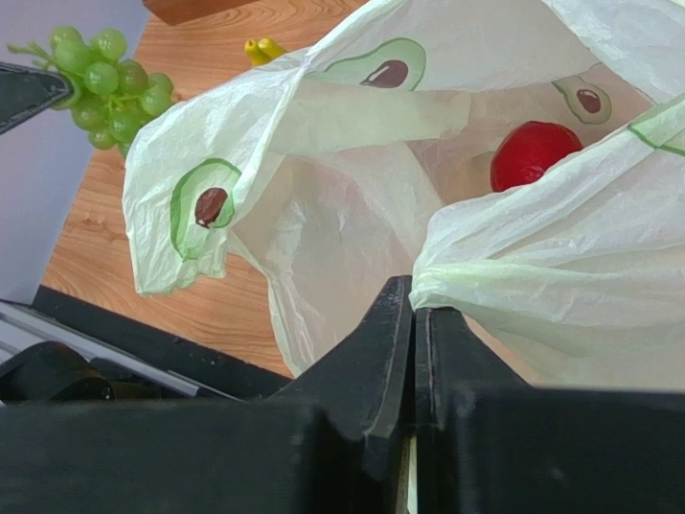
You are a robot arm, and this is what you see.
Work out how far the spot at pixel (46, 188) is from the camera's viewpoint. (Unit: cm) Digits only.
80.8
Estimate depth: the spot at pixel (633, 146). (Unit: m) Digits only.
0.131
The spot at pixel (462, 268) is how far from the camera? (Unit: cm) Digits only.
12.8
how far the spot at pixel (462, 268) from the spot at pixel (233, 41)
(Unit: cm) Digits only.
67.2
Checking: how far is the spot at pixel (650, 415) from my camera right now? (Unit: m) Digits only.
0.032
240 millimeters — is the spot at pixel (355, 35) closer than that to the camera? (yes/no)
yes
